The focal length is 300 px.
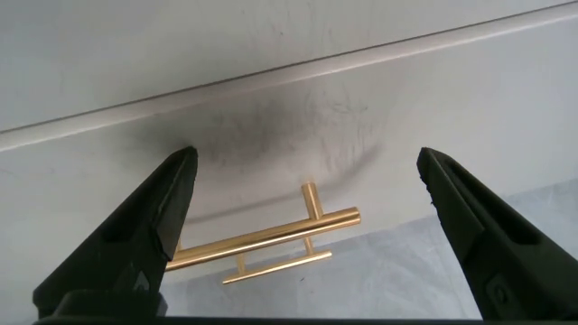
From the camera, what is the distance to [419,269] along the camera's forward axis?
590mm

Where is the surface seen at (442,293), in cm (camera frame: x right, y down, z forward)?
(30.4, 25.6, 57.1)

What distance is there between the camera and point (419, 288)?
1.895 feet

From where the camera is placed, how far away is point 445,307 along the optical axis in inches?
22.13

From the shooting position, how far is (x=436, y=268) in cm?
58.9

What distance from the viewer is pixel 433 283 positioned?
1.901 ft

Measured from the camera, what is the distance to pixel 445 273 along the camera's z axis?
1.919ft

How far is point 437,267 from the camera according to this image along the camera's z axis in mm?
590

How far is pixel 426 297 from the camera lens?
571 mm
